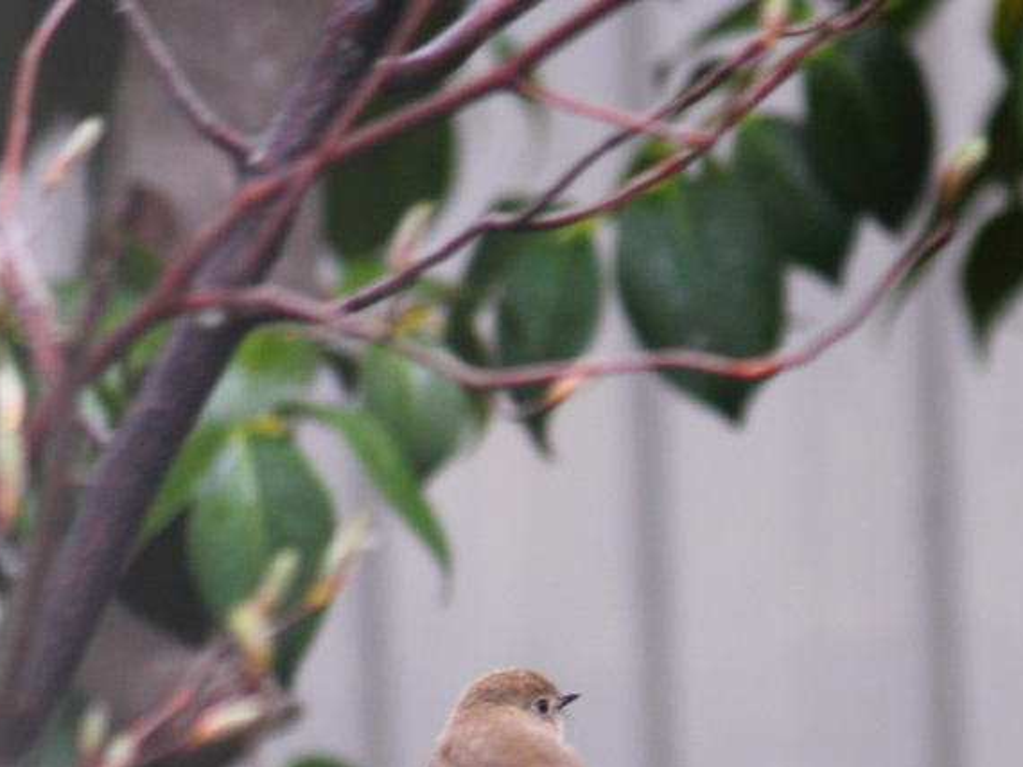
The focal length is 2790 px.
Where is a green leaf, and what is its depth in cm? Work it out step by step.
Location: (257, 527)
Endpoints: (259, 421), (277, 676)
Size in the image = sqrt((277 - 259)^2 + (676 - 421)^2) = 256 px
Actual size ≈ 8.5 cm
Depth = focal length * actual size / size in the image = 2790 * 8.5 / 256 = 92.6 cm
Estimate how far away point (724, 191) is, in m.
1.021
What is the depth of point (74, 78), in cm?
116.9
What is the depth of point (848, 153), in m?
1.073
